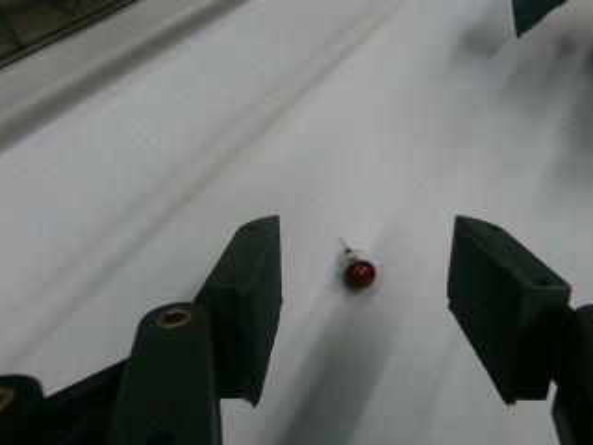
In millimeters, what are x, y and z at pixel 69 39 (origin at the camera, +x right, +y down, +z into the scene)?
(-107, -86, 198)

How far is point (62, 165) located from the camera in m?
0.158

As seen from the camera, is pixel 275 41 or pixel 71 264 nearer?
pixel 71 264

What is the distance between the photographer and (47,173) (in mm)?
155

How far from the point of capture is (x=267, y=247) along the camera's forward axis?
8.5 centimetres

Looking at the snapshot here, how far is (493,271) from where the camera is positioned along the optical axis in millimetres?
76

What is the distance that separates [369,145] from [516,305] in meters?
0.117

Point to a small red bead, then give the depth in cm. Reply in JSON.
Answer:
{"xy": [360, 273], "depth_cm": 13.2}

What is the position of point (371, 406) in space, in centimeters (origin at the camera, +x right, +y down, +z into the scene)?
(2.2, 5.5, 11.7)

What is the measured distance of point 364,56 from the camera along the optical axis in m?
0.209

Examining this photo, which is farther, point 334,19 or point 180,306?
point 334,19

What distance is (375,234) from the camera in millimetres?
150

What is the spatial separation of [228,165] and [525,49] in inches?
7.55

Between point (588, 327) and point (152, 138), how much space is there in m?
0.159

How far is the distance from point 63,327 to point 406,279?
0.110m

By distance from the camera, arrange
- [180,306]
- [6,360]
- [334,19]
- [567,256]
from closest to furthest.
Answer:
[180,306], [6,360], [567,256], [334,19]

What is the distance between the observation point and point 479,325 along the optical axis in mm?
83

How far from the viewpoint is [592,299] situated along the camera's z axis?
5.51 inches
